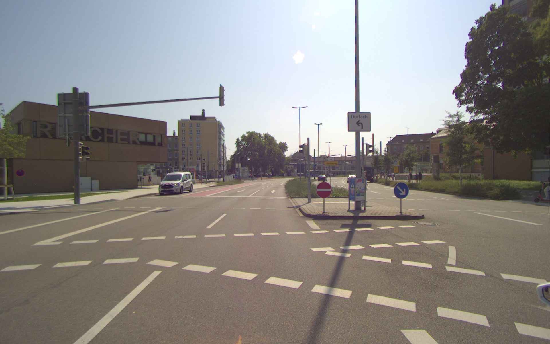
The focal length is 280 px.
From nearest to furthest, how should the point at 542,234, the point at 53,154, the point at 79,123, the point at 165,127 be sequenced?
the point at 542,234
the point at 79,123
the point at 53,154
the point at 165,127

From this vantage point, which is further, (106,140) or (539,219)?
(106,140)

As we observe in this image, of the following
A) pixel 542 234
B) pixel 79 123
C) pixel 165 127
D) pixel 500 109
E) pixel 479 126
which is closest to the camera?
pixel 542 234

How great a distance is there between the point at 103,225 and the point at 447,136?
1049 inches

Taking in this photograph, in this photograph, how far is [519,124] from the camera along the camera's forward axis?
68.5 ft

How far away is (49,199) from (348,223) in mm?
16325

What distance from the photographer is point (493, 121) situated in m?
26.9

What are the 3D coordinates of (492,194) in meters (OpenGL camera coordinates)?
(14.73, -1.33, -19.29)

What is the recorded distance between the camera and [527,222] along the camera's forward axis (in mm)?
9157

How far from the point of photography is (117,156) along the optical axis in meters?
29.5

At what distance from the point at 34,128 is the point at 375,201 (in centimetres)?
2824

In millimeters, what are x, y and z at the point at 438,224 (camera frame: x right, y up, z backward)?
(4781, -1444, -8352)

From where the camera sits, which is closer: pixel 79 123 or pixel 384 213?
pixel 384 213

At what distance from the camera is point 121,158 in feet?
97.5

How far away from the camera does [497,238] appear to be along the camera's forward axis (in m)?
6.73

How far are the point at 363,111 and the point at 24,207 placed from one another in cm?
1500

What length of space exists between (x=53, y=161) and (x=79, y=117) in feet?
42.6

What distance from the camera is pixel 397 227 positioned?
786 cm

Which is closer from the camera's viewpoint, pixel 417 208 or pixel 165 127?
pixel 417 208

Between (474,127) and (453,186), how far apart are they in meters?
8.20

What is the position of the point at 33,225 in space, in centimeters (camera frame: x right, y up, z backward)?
(-660, -133, -763)

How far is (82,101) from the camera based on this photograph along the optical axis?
52.2 feet

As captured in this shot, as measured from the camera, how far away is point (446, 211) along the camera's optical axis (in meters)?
11.5
